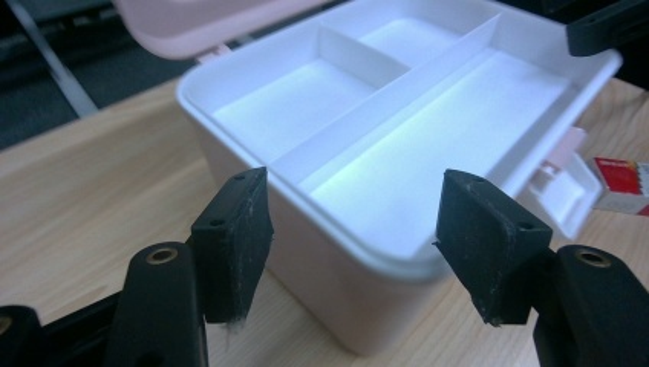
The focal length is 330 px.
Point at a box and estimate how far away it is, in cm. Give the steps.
Location: (623, 175)
Endpoints: (619, 159), (619, 211)
Span in the image = 211 − 159 = 52 px
Real span ≈ 4.6 cm
Depth = focal length × real span ÷ span in the image = 330 × 4.6 ÷ 52 = 29.2 cm
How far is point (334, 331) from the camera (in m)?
0.20
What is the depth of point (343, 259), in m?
0.13
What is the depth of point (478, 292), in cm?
8.1
